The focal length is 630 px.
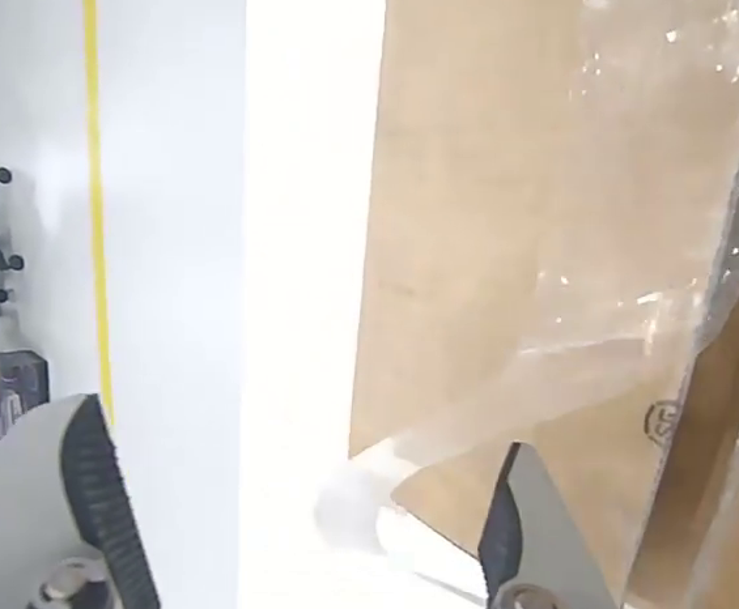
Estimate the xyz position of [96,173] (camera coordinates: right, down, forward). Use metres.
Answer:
(-0.927, -0.449, 2.178)

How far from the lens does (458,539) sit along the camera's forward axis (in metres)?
0.195

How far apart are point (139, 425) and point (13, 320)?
1357 mm

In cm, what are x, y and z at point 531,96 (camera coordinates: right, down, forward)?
(4.1, -5.2, 17.7)

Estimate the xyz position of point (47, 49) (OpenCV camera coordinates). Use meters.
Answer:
(-1.174, -0.934, 2.393)

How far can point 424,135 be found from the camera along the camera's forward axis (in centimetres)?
20.3

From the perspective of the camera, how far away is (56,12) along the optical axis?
2312mm

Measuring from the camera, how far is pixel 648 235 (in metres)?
0.155

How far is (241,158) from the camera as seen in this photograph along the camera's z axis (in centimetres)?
159.0

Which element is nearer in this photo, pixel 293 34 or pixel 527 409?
pixel 527 409

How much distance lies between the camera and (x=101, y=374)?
2274 mm

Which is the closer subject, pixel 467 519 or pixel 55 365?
pixel 467 519

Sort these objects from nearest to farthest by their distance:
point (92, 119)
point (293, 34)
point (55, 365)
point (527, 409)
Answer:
1. point (527, 409)
2. point (293, 34)
3. point (92, 119)
4. point (55, 365)

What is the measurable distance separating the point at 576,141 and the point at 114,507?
137mm

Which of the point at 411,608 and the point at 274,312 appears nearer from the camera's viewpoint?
the point at 411,608

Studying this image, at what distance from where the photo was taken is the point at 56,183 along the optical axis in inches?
95.64

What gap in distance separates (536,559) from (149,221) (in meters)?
1.978

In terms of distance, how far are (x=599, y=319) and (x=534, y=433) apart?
3.5cm

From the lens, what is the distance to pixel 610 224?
0.162 m

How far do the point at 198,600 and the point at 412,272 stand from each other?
6.599 feet

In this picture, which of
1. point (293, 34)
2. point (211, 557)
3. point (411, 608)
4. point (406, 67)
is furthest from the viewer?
point (211, 557)

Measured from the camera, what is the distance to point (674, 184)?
152mm

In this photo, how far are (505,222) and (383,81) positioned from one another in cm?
6.5
